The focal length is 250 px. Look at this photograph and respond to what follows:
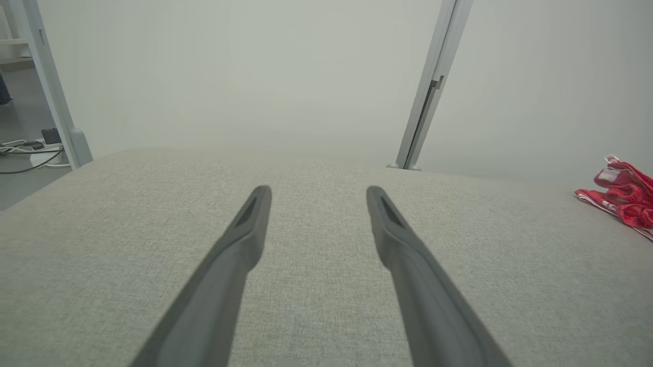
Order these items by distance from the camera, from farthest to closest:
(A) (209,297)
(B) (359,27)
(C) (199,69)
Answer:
(C) (199,69), (B) (359,27), (A) (209,297)

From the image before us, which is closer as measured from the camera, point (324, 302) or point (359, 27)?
point (324, 302)

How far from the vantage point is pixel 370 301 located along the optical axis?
21.2 centimetres

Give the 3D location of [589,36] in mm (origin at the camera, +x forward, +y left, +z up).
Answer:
(590, -662, 350)

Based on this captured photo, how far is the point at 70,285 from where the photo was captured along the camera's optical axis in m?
0.20

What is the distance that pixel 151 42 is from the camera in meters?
0.62

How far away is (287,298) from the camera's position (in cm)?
20.6

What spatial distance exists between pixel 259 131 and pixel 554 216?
0.67 meters

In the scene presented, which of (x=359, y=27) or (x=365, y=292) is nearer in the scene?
(x=365, y=292)

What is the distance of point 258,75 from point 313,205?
483 mm

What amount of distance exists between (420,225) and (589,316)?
6.70 inches

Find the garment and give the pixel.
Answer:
[624, 196]

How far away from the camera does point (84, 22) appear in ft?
1.96

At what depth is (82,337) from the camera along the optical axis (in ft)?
0.54

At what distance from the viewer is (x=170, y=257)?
0.23m

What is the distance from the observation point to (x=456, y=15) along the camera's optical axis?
581 mm

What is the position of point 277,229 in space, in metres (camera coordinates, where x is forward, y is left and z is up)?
(0.273, 0.052, -0.058)

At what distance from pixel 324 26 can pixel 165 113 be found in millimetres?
506

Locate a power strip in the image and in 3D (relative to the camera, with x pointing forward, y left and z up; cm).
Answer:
(45, 157), at (99.1, 117.0, 7.9)
